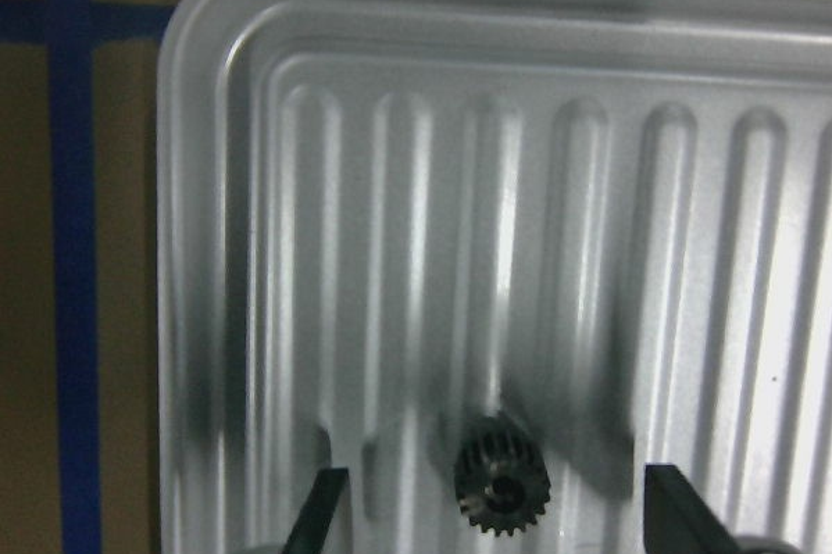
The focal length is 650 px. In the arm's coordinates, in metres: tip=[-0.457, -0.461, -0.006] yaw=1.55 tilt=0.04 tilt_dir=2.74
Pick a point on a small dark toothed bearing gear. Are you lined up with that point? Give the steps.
Small dark toothed bearing gear: at (502, 481)
Spot straight below the gripper: (494, 494)
Error right in the picture ≈ 0.001 m
Error up in the picture ≈ 0.009 m
Picture right, in the arm's axes = (cos(yaw), sin(yaw)) = (cos(1.55), sin(1.55)) = (0.021, 1.000)
Picture up, in the arm's axes = (-sin(yaw), cos(yaw)) = (-1.000, 0.021)
Move = error right * picture right + error up * picture up = 0.001 * (0.021, 1.000) + 0.009 * (-1.000, 0.021) = (-0.009, 0.001) m
New position = tip + move = (-0.457, -0.461) + (-0.009, 0.001) = (-0.466, -0.460) m
Length of the move = sqrt((-0.009)^2 + 0.001^2) = 0.009 m
Lined up (within 0.02 m)? 0.009 < 0.02, so yes
